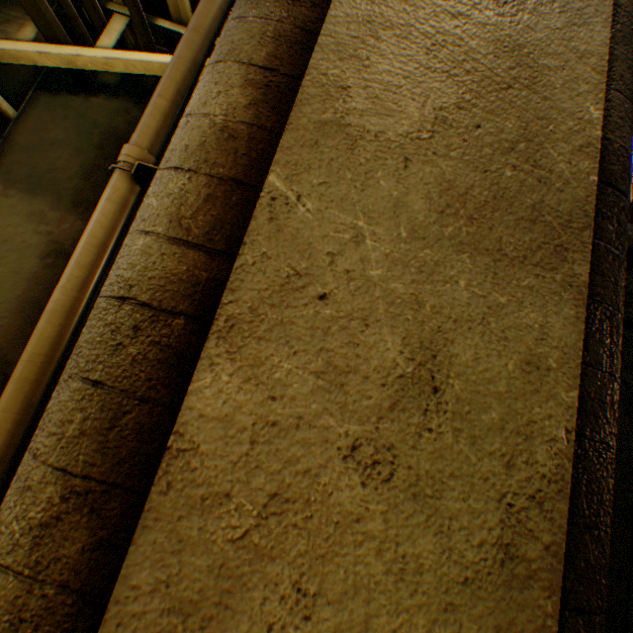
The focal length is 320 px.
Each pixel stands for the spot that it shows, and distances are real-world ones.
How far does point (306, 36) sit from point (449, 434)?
2464mm

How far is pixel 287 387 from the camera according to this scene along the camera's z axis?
3.93 feet

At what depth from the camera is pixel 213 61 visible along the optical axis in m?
2.02

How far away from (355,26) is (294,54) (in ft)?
1.80

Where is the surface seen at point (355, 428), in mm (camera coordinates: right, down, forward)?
(147, 423, 1193)

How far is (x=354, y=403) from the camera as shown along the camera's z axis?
3.98 ft

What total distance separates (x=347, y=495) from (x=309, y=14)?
2.78 meters

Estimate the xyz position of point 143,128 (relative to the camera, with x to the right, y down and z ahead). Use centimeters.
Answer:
(-117, -128, 214)

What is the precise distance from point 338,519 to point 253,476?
339 millimetres

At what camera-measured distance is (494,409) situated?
4.15 ft

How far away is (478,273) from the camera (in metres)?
1.38

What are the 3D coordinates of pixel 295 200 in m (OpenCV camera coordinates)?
(-0.09, -0.50, 1.36)

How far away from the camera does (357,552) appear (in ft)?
3.64

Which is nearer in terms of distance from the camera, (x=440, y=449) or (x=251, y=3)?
(x=440, y=449)

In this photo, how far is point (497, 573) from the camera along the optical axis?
1.14 meters

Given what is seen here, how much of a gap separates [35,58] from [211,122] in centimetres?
258

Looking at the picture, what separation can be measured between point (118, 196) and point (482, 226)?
2.14 m

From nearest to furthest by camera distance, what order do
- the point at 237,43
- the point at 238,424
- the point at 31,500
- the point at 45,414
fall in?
the point at 238,424
the point at 31,500
the point at 45,414
the point at 237,43

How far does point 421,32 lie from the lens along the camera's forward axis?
163cm

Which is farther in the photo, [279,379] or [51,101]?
[51,101]

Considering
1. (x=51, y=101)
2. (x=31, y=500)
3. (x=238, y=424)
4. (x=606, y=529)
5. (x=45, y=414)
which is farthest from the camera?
(x=51, y=101)

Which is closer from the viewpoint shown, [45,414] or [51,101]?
[45,414]

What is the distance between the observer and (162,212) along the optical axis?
1.72 metres
